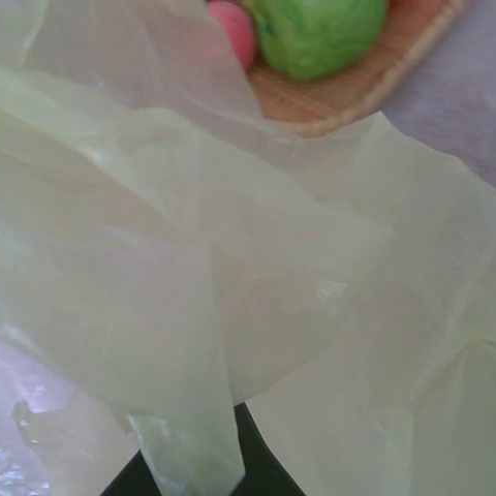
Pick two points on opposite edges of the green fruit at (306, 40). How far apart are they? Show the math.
Actual size: about 6.4 cm
Endpoints: (259, 40), (375, 40)
Apparent size = 375 - 259 = 116 px
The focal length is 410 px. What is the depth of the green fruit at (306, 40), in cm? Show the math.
Distance from the camera = focal length * actual size / apparent size = 410 * 6.4 / 116 = 22.6 cm
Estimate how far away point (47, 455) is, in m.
0.244
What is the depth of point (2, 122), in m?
0.276
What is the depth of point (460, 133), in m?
0.251
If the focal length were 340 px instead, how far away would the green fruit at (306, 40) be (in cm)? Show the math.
Distance from the camera = focal length * actual size / apparent size = 340 * 6.4 / 116 = 18.8 cm
